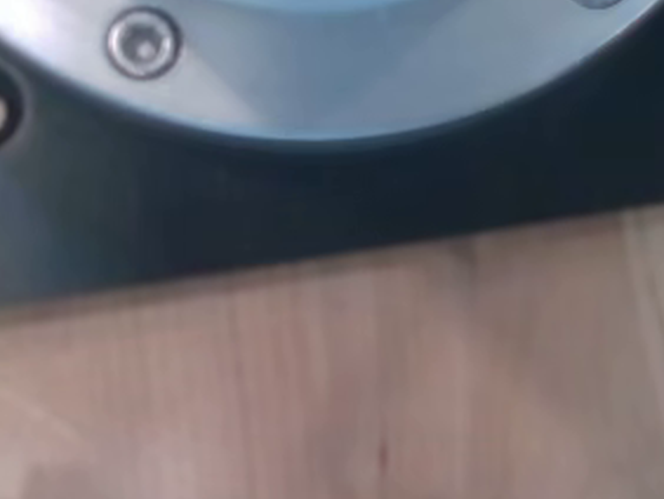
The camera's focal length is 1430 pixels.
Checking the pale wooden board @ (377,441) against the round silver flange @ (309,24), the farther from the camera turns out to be the pale wooden board.
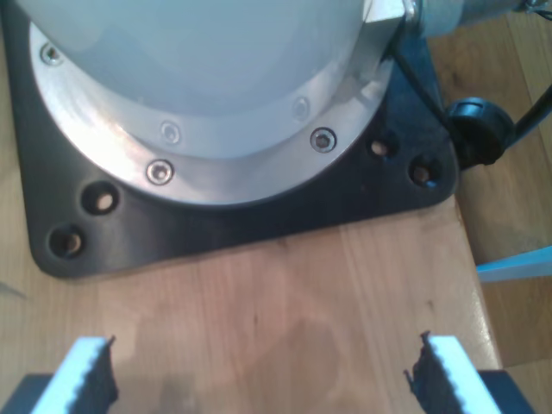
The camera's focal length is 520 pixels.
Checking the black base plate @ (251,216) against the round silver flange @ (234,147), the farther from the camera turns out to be the black base plate.
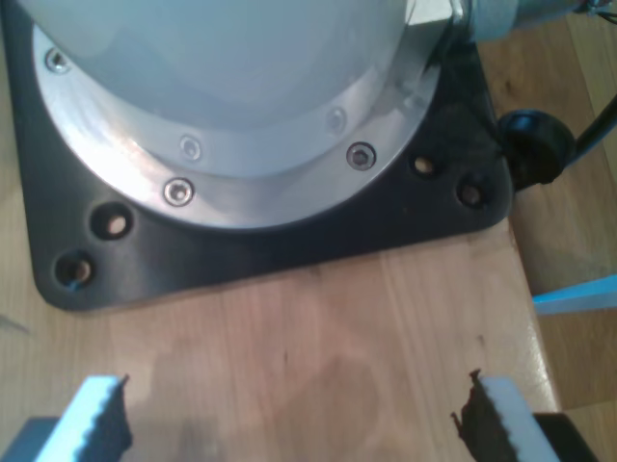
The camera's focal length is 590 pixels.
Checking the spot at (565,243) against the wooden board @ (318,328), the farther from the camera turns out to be the spot at (565,243).
